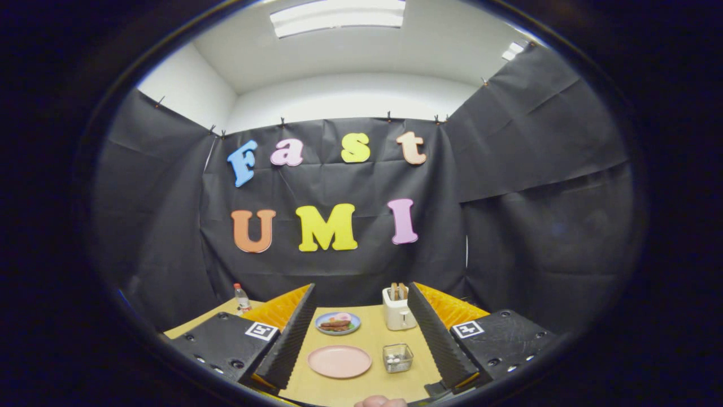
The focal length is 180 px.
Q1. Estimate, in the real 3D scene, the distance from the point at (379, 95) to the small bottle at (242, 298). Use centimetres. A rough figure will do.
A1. 193cm

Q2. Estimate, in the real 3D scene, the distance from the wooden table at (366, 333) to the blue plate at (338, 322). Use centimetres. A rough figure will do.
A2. 14cm

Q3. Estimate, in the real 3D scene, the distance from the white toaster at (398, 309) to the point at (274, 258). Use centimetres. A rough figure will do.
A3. 79cm

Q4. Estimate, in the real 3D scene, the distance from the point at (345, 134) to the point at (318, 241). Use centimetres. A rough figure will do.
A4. 85cm

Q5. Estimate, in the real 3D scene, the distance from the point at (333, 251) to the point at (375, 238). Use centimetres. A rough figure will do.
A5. 27cm

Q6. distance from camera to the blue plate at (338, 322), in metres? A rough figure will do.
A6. 0.62m

